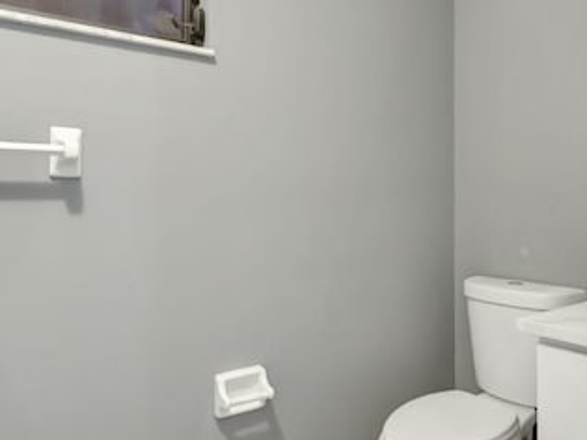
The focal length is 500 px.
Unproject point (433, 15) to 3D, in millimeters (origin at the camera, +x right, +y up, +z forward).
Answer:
(579, 835, 1966)

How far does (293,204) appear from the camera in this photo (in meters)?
1.65

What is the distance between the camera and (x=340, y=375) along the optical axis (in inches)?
68.6

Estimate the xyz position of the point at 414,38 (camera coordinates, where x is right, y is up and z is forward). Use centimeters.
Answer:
(49, 72, 192)

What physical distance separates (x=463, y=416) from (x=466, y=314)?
1.96 feet

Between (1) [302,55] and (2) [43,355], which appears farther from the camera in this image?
(1) [302,55]

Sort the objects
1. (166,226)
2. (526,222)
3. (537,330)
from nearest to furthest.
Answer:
(537,330)
(166,226)
(526,222)

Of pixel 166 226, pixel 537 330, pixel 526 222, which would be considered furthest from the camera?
pixel 526 222

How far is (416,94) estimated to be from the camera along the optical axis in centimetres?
192

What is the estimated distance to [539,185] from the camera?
1.73 metres

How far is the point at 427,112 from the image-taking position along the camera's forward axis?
196cm

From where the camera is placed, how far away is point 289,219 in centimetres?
164

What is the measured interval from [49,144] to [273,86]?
0.65 meters

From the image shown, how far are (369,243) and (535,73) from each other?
0.87m

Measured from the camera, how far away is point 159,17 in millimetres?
1548

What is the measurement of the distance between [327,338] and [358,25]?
112cm

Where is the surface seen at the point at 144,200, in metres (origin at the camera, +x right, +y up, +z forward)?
(-0.39, 0.05, 1.42)

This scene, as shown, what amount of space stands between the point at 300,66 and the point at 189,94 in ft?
1.31

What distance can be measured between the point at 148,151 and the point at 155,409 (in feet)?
2.31

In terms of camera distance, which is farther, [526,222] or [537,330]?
[526,222]

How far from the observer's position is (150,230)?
1425mm

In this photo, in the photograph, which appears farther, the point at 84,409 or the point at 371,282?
the point at 371,282

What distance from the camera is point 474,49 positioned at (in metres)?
1.95
